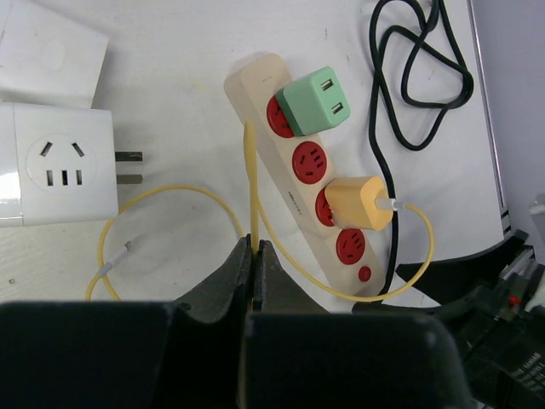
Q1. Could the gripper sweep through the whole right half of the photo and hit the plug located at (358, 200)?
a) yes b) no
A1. a) yes

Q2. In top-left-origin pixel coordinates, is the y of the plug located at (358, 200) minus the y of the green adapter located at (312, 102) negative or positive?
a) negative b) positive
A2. b) positive

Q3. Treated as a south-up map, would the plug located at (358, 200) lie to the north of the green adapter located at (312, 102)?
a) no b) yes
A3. b) yes

